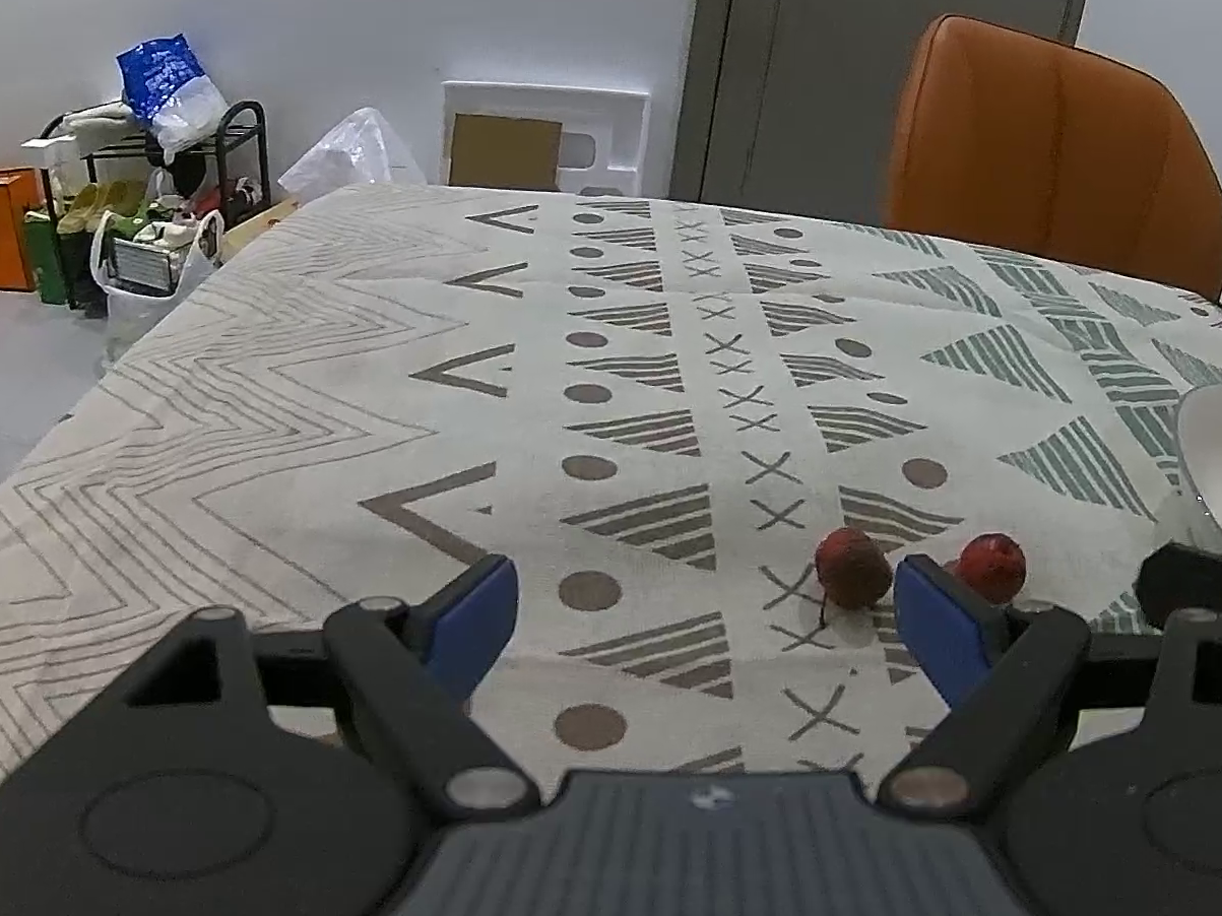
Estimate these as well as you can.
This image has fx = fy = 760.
(1) Does the rack seen at (235, 133) come before or after the image centre in a right-to-left scan? Return JSON.
Solution: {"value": "after"}
(2) Laying a cloth over one half of the frame, right or left, which half leaves the small reddish-brown round fruit seen at (855, 573) covered? Return JSON.
Solution: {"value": "right"}
